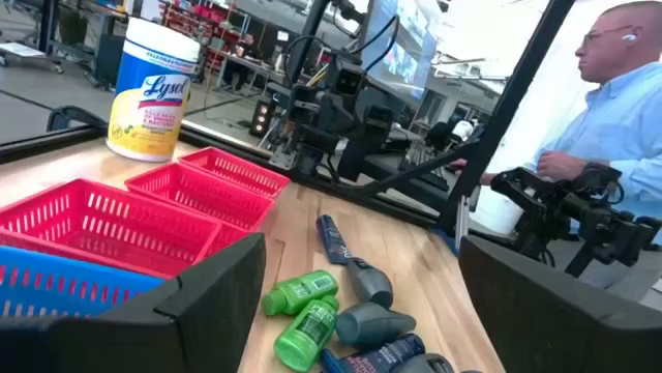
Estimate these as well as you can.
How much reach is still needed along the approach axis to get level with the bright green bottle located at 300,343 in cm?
Roughly 11.5 cm
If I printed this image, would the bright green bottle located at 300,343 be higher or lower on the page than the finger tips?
Lower
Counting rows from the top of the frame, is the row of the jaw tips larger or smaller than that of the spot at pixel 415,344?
Smaller
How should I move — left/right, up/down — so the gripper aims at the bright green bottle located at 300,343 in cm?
Left: 3.7 cm, down: 15.4 cm
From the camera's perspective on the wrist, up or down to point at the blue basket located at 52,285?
Down
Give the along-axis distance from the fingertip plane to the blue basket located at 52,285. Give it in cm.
Roughly 9.7 cm
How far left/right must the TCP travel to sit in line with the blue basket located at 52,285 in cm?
Left: 20.7 cm
